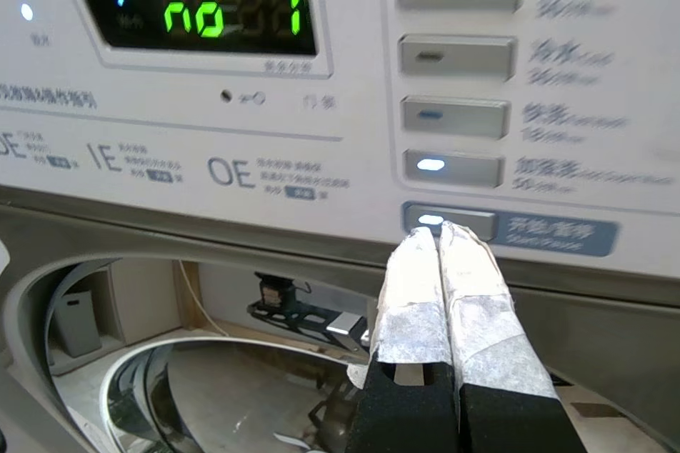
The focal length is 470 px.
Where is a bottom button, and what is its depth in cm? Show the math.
Position in the image: (421, 215)
Opposite edges: (404, 216), (497, 227)
Size in the image = √((497 - 404)² + (227 - 216)²) = 94 px
Real size ≈ 2.8 cm
Depth = focal length × real size / size in the image = 470 × 2.8 / 94 = 14.0 cm
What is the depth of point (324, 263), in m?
0.158
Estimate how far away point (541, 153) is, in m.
0.124
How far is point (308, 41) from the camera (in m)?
0.123
